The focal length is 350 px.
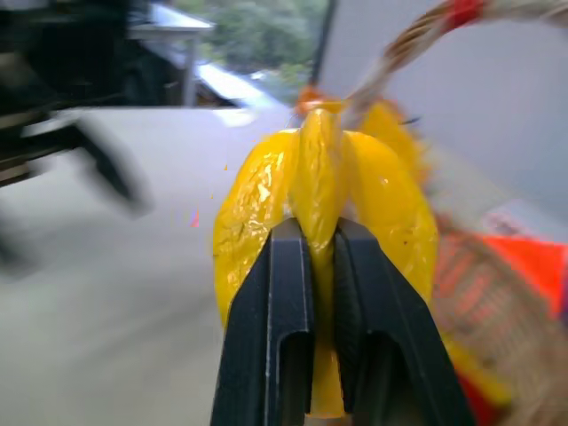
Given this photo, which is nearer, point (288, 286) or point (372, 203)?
point (288, 286)

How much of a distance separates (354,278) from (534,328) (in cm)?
22.1

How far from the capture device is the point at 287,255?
71 mm

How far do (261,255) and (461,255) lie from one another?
25.1 centimetres

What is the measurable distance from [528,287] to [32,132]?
318mm

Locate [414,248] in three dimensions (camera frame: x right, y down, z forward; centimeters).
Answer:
(4.4, 1.2, 11.4)

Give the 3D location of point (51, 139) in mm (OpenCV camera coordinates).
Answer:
(-132, -42, 200)

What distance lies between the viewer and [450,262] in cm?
28.3

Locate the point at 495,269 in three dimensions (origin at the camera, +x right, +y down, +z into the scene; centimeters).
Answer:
(15.7, 4.1, 25.2)

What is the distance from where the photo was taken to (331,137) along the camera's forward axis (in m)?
0.097

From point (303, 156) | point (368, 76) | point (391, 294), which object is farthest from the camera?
point (368, 76)

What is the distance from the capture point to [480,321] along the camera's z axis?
0.265 meters

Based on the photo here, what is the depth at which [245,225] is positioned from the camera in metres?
0.114

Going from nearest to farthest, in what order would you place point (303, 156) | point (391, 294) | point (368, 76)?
point (391, 294) → point (303, 156) → point (368, 76)

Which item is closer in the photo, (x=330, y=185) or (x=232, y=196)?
(x=330, y=185)

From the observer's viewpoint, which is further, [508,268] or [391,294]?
[508,268]

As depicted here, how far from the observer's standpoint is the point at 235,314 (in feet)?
0.206

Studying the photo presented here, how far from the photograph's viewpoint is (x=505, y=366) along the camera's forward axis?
0.767 feet

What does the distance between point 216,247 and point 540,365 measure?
8.17 inches

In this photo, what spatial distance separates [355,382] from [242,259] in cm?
5.5

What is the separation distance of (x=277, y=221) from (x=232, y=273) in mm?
24

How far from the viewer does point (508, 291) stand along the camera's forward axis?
9.56 inches

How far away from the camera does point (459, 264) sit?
0.910 feet
